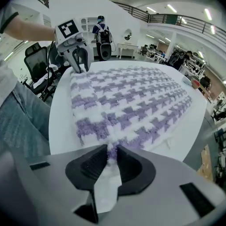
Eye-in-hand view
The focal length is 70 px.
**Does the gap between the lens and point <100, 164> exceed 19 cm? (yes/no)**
no

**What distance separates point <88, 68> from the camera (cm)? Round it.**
23 cm

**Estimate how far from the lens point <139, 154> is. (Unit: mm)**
69 mm

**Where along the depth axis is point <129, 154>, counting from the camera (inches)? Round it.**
3 in

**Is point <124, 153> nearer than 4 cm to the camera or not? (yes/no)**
no

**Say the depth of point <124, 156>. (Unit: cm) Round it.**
8 cm

